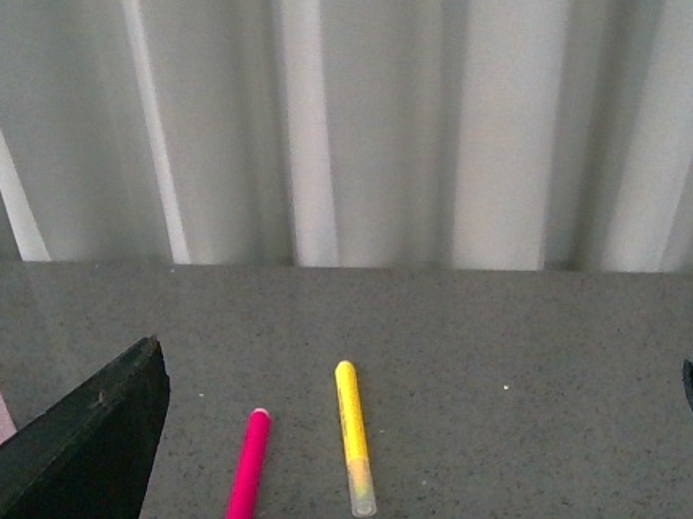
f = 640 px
**Where is the pink pen at (245, 481) relative to the yellow marker at (352, 433) in the image, left or right?
Options: left | right**
left

**Would advancing the gripper 40 cm along its pointing direction carry the fingertips beyond the point level with the yellow marker at (352, 433)?
Options: Yes | No**
Yes

